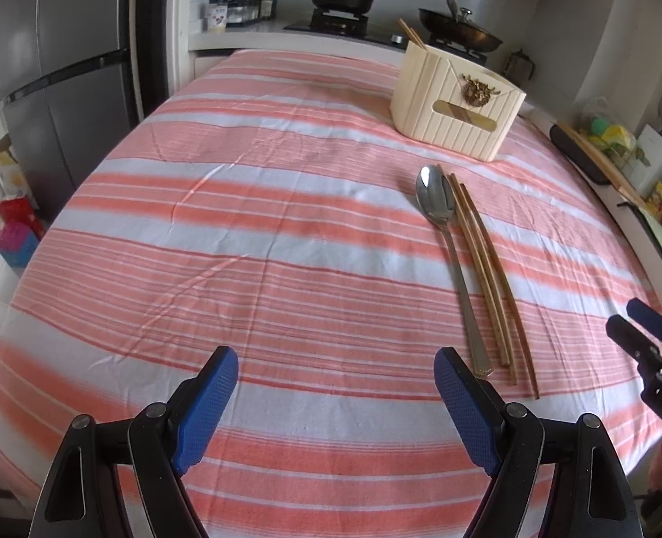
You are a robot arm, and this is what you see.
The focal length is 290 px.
> The point at (x=512, y=108) or the point at (x=521, y=325), which one's closer?
[A] the point at (x=512, y=108)
[B] the point at (x=521, y=325)
[B] the point at (x=521, y=325)
> From the camera, how far is the point at (x=247, y=281)?
[A] 9 cm
[B] 18 cm
[B] 18 cm
> i need the depth for the point at (x=259, y=73)
[A] 10 cm
[B] 44 cm
[C] 21 cm
[D] 5 cm
[B] 44 cm
